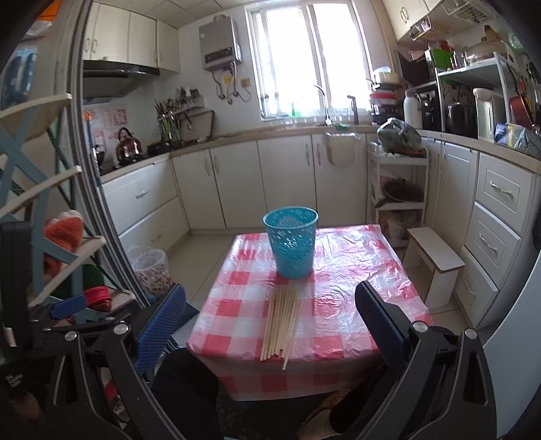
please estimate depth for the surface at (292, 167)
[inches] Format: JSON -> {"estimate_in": 54.0}
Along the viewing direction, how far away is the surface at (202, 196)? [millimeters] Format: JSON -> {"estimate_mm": 1605}
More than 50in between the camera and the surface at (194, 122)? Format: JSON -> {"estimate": true}
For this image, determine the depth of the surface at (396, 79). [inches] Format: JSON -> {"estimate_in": 43.7}
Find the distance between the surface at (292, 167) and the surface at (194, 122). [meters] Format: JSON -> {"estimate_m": 1.164}
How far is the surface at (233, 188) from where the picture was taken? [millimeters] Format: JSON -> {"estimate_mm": 1523}
